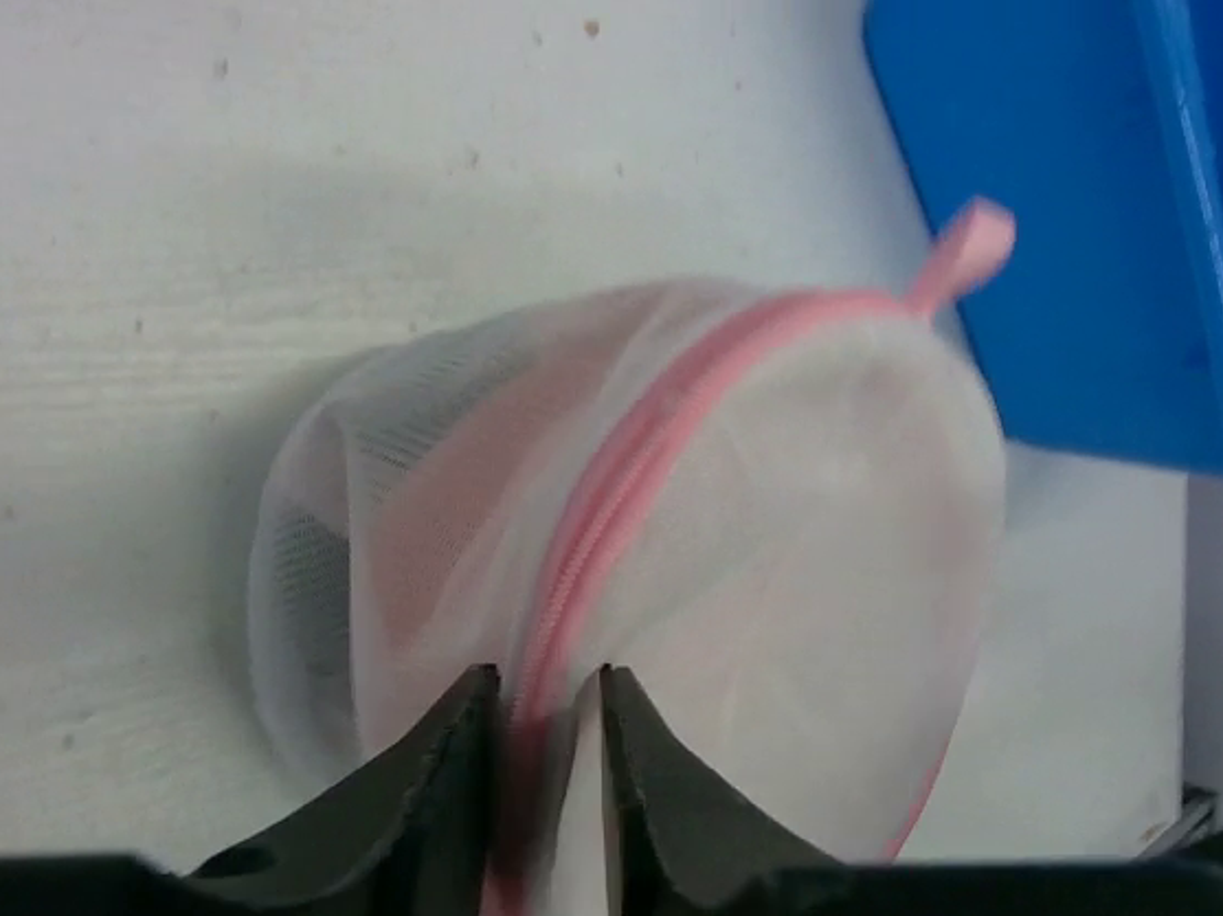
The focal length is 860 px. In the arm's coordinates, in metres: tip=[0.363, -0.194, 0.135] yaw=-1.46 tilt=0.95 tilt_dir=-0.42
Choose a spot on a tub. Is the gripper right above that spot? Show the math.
Tub: at (1076, 216)
Where the gripper would land: (559, 671)
Error right in the picture ≈ 0.281 m
Error up in the picture ≈ 0.139 m
Picture right, in the arm's axes = (cos(yaw), sin(yaw)) = (cos(-1.46), sin(-1.46)) = (0.111, -0.994)
Picture up, in the arm's axes = (-sin(yaw), cos(yaw)) = (0.994, 0.111)
Move = error right × picture right + error up × picture up = 0.281 × (0.111, -0.994) + 0.139 × (0.994, 0.111) = (0.169, -0.264) m
Target = tip + move = (0.363, -0.194) + (0.169, -0.264) = (0.532, -0.458) m
Distance to move = √(0.169² + (-0.264)²) = 0.313 m
Lined up (within 0.02 m)? 0.313 ≥ 0.02, so no
